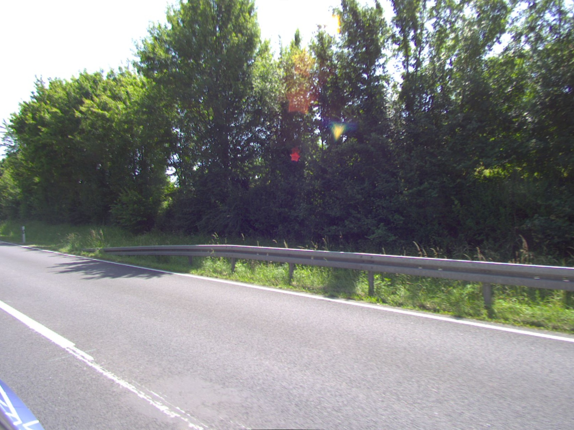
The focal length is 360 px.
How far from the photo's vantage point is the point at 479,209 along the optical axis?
9.01 m

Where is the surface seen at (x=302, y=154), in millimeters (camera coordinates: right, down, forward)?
(573, -2183, 13324)

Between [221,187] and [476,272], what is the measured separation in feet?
41.8

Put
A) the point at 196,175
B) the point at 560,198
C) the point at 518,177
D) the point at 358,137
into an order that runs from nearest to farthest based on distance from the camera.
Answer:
the point at 560,198, the point at 518,177, the point at 358,137, the point at 196,175

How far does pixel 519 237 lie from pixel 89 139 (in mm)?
24425

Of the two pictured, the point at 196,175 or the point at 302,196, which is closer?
the point at 302,196

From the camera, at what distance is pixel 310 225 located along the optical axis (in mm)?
12046

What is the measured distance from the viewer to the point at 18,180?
1719 inches

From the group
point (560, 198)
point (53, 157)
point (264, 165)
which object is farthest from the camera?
point (53, 157)

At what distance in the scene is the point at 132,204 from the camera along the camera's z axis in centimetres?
2108

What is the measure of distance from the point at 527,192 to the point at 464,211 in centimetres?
149

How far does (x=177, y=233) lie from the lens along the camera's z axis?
1886 centimetres

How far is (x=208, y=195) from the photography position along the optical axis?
16616mm

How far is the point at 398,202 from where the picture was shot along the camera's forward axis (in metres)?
9.94

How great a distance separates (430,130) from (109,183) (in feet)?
75.2

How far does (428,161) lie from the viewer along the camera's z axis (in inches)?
385

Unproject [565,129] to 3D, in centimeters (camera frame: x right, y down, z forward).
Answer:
(614, -183, 790)

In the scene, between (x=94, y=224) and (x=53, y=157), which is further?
(x=53, y=157)

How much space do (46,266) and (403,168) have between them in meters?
12.2

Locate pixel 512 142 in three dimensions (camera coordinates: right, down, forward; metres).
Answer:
(6.57, -2.06, 10.44)

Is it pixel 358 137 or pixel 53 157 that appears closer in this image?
pixel 358 137

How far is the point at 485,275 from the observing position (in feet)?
18.0

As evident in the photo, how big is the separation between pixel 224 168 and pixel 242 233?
315cm
